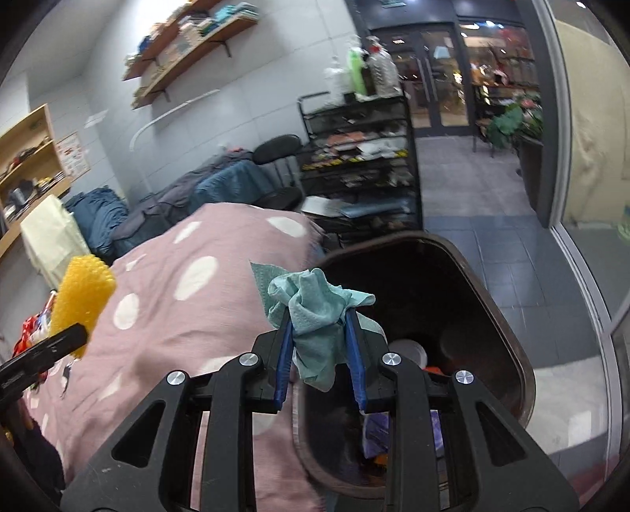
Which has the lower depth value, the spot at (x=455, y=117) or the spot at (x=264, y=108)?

spot at (x=264, y=108)

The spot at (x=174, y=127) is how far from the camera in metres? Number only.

1.45

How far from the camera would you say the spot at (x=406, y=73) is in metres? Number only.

2.96

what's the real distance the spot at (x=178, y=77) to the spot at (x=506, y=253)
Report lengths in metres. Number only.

2.39

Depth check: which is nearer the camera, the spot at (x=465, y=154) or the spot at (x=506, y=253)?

spot at (x=506, y=253)

